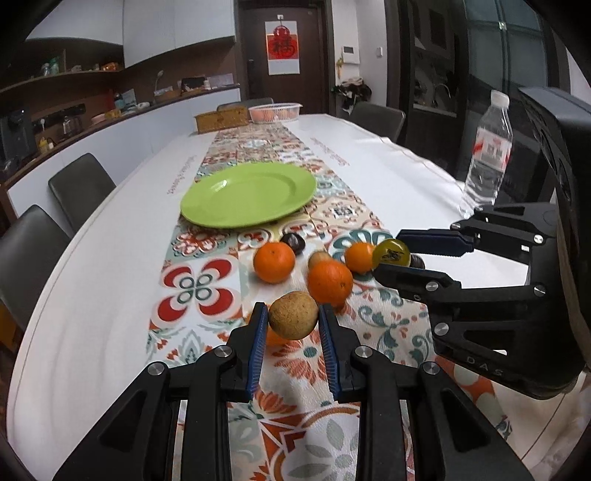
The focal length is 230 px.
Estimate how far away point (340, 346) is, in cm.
8.1
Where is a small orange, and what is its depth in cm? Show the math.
Pixel: (273, 261)
Opposite edges: (253, 262), (294, 262)
Size in pixels = 294 - 253 = 41 px
Real size ≈ 3.9 cm
Depth = focal length · real size / size in pixels = 230 · 3.9 / 41 = 21.9 cm
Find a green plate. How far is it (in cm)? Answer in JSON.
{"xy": [245, 194], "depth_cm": 36.2}
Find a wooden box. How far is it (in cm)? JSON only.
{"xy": [232, 117], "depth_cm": 92.4}
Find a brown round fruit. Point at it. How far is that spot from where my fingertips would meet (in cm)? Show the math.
Where the fingertips would meet: at (292, 310), depth ≈ 13.1 cm
Brown round fruit: at (294, 313), depth ≈ 12.1 cm
Ahead = object depth - fingertip depth = 12.1 - 13.1 = -1.0 cm
Right of the fingertips ≈ 0.1 cm
Down from the fingertips ≈ -0.1 cm
Total distance = √(ahead² + right² + down²) = √((-1.0)² + 0.1² + (-0.1)²) = 1.0 cm
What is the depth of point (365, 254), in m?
0.212
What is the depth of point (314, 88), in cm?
203.3
